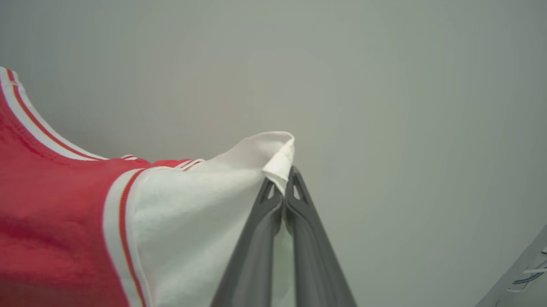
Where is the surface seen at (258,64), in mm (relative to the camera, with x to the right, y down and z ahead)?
(-18, -108, 258)

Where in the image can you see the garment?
(52, 231)

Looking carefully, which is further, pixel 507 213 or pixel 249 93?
pixel 507 213

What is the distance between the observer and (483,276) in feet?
0.997

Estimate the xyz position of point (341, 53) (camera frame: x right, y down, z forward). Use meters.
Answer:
(0.080, -0.119, 0.251)

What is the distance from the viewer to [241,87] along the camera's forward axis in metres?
0.267

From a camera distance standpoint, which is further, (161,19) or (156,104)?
(156,104)

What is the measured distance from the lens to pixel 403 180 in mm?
293

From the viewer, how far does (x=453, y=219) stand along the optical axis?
11.94 inches

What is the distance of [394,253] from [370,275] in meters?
0.054

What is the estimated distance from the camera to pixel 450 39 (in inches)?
9.61

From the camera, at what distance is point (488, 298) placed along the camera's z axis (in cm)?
30.2

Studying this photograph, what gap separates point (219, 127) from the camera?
11.23 inches

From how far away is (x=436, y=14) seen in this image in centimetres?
23.8

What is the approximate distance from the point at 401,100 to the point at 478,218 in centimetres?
21.8

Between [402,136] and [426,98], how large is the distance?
54mm

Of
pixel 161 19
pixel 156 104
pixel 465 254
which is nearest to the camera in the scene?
pixel 161 19

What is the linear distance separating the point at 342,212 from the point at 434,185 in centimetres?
13.2
